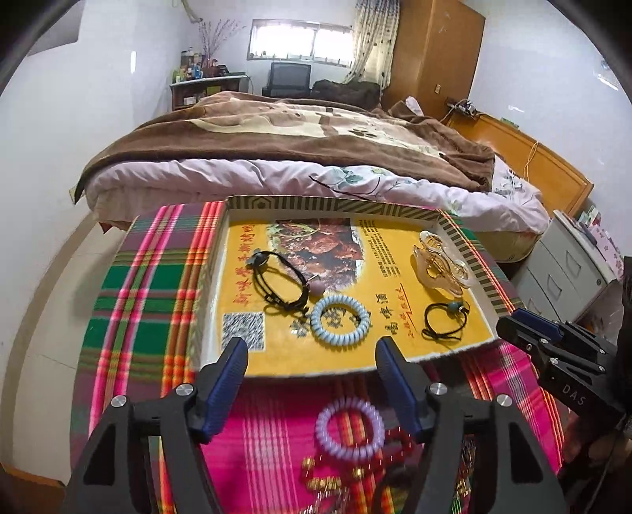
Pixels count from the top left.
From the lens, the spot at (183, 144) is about 0.568 m away.
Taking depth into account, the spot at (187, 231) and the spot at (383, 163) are 0.644 m apart.
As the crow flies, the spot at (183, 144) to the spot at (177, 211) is 0.427 m.
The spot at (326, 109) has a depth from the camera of 1.425 m.
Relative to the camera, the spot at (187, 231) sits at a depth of 0.290 m.
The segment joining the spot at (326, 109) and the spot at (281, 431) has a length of 1.823 m.
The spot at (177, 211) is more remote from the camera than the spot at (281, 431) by 0.164 m.
